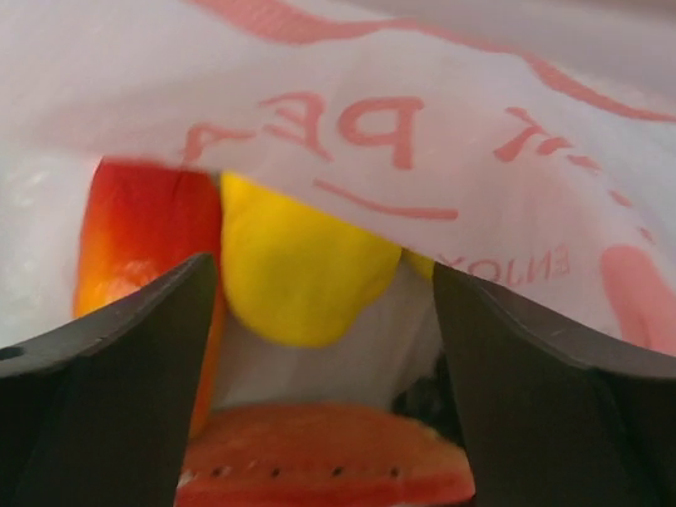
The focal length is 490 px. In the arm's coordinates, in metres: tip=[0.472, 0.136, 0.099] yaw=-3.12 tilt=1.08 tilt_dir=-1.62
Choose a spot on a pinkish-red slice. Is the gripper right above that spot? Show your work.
Pinkish-red slice: at (327, 469)
Where the gripper would land: (312, 270)
Error right in the picture ≈ 0.007 m
Error up in the picture ≈ -0.069 m
Picture right, in the arm's axes = (cos(yaw), sin(yaw)) = (cos(-3.12), sin(-3.12)) = (-1.000, -0.022)
Picture up, in the arm's axes = (-sin(yaw), cos(yaw)) = (0.022, -1.000)
Move = error right × picture right + error up × picture up = 0.007 × (-1.000, -0.022) + (-0.069) × (0.022, -1.000) = (-0.009, 0.069) m
Target = tip + move = (0.472, 0.136) + (-0.009, 0.069) = (0.463, 0.205) m
Length of the move = √((-0.009)² + 0.069²) = 0.070 m
Lined up (within 0.02 m)? 0.070 ≥ 0.02, so no
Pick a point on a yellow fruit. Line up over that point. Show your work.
Yellow fruit: at (296, 262)
Where the gripper would land: (312, 270)
Error right in the picture ≈ -0.006 m
Error up in the picture ≈ 0.003 m
Picture right, in the arm's axes = (cos(yaw), sin(yaw)) = (cos(-3.12), sin(-3.12)) = (-1.000, -0.022)
Picture up, in the arm's axes = (-sin(yaw), cos(yaw)) = (0.022, -1.000)
Move = error right × picture right + error up × picture up = -0.006 × (-1.000, -0.022) + 0.003 × (0.022, -1.000) = (0.006, -0.003) m
Target = tip + move = (0.472, 0.136) + (0.006, -0.003) = (0.478, 0.133) m
Length of the move = √(0.006² + (-0.003)²) = 0.007 m
Already lined up (within 0.02 m)? 0.007 < 0.02, so yes
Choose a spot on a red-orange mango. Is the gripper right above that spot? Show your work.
Red-orange mango: at (139, 231)
Where the gripper would land: (312, 270)
Error right in the picture ≈ -0.062 m
Error up in the picture ≈ 0.013 m
Picture right, in the arm's axes = (cos(yaw), sin(yaw)) = (cos(-3.12), sin(-3.12)) = (-1.000, -0.022)
Picture up, in the arm's axes = (-sin(yaw), cos(yaw)) = (0.022, -1.000)
Move = error right × picture right + error up × picture up = -0.062 × (-1.000, -0.022) + 0.013 × (0.022, -1.000) = (0.062, -0.012) m
Target = tip + move = (0.472, 0.136) + (0.062, -0.012) = (0.534, 0.124) m
Length of the move = √(0.062² + (-0.012)²) = 0.063 m
Lined up (within 0.02 m)? 0.063 ≥ 0.02, so no
